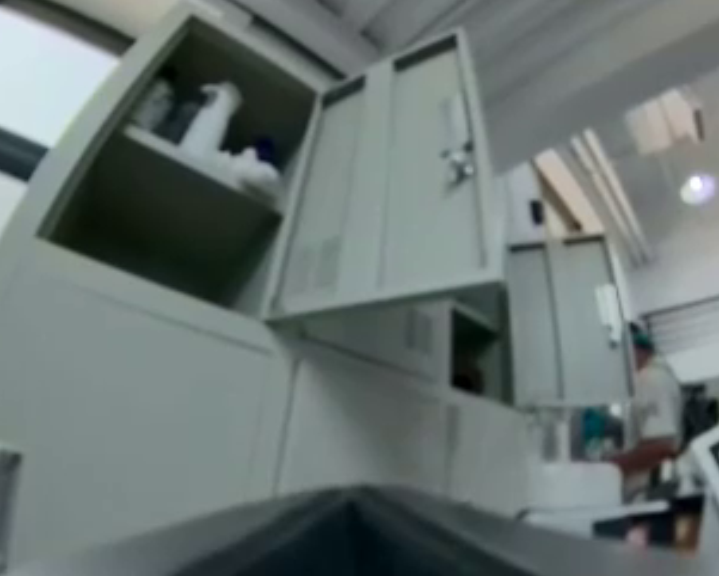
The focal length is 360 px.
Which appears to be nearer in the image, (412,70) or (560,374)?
(412,70)

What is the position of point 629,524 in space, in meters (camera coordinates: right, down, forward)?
(0.172, 0.145, 0.169)

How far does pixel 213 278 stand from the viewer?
0.713 metres

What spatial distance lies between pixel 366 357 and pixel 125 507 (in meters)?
0.332

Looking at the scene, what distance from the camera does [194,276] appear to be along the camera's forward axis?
2.312 ft

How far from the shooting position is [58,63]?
96.3 cm

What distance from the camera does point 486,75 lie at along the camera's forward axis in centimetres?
155.3

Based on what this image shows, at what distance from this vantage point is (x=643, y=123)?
12.654 ft

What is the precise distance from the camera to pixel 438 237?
0.325 meters

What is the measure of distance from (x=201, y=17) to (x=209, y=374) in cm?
53.4

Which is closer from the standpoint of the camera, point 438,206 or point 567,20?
point 438,206

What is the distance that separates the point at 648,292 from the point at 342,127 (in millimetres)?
7380

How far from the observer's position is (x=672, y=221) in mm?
5071

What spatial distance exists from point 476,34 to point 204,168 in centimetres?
151.6

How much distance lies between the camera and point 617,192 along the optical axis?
4651 mm

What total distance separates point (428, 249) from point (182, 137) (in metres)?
0.428

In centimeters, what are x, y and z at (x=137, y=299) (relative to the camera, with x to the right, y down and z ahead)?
(-21.3, 0.9, 31.1)

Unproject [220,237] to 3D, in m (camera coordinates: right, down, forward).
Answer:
(-0.238, -0.089, 0.594)

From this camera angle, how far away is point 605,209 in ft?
16.229

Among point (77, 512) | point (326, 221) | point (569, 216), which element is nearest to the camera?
point (77, 512)

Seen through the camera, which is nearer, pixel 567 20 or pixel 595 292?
pixel 595 292

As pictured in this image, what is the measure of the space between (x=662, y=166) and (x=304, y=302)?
20.394ft

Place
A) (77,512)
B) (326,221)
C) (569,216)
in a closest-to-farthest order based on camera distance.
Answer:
(77,512) → (326,221) → (569,216)
